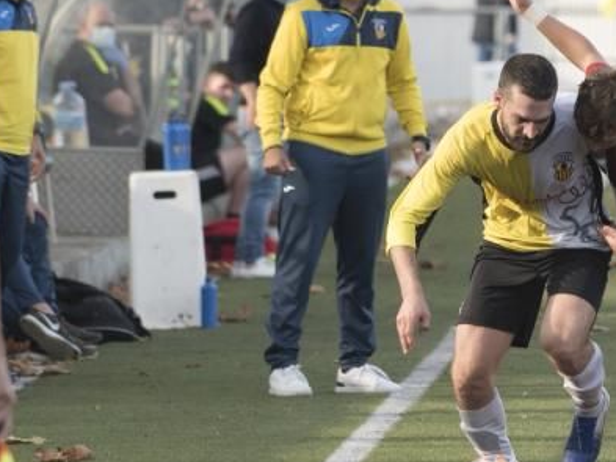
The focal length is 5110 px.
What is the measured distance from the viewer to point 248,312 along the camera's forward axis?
1146 inches

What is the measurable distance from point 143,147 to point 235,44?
7.39 meters

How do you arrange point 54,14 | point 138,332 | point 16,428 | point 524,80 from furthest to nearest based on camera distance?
1. point 54,14
2. point 138,332
3. point 16,428
4. point 524,80

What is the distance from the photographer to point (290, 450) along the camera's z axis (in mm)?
19468

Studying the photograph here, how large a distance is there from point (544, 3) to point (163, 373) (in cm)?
5578

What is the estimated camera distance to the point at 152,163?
35.0m

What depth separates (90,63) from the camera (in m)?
35.8

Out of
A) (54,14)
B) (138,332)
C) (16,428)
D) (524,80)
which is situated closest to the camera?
(524,80)

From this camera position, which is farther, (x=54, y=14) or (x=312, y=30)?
(x=54, y=14)

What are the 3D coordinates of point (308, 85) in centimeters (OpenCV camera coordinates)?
(0, -64, 2258)

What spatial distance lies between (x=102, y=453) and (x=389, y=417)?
1945 mm

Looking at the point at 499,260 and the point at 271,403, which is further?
the point at 271,403

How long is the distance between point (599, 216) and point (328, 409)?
4.81 metres

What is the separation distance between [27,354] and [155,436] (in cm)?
491

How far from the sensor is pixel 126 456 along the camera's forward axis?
63.6ft

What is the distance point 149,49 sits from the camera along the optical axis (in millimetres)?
37548

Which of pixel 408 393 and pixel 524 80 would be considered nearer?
pixel 524 80

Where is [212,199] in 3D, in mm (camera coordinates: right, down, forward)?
(-652, -214, 34871)

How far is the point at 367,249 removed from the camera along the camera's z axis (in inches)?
891

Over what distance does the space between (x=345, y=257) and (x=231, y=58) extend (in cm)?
546

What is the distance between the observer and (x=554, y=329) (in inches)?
665

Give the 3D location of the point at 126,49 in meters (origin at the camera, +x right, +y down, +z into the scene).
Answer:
(-1.32, -1.32, 37.02)

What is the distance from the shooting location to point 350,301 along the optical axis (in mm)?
22369
